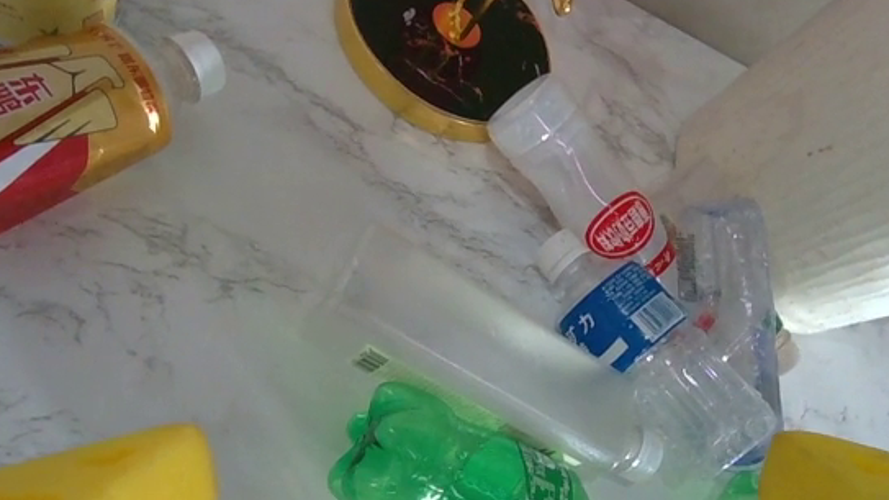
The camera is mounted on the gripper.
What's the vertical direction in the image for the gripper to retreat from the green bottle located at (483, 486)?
up
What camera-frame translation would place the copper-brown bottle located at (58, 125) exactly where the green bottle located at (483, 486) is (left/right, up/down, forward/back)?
right 16 cm, down 15 cm and forward 3 cm
